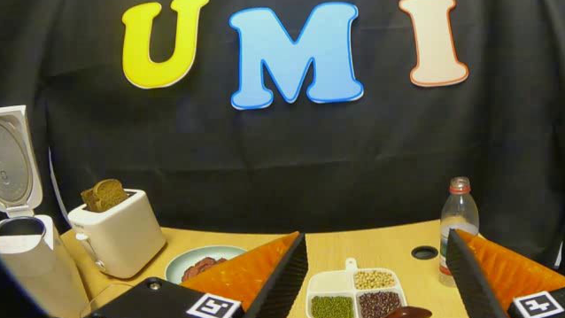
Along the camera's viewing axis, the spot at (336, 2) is 25.7in out.
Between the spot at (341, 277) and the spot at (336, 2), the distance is 29.2in.
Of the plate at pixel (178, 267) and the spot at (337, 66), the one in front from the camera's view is the plate at pixel (178, 267).
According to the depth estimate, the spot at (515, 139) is 22.0in from the camera.
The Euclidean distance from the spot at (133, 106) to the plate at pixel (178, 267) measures 22.2in.
